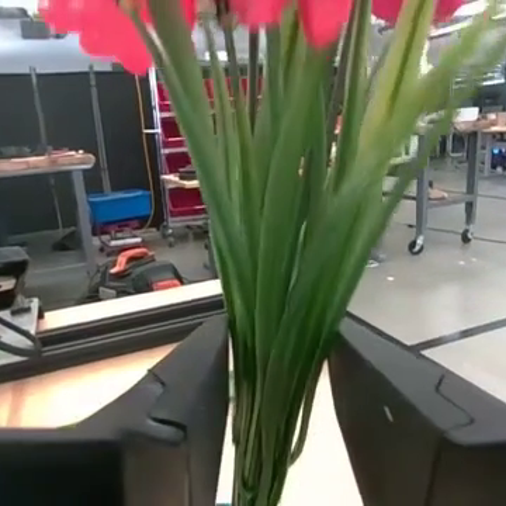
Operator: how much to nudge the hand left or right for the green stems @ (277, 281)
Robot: 0.3 cm left
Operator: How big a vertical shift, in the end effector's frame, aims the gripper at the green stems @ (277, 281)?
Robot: 1.9 cm up
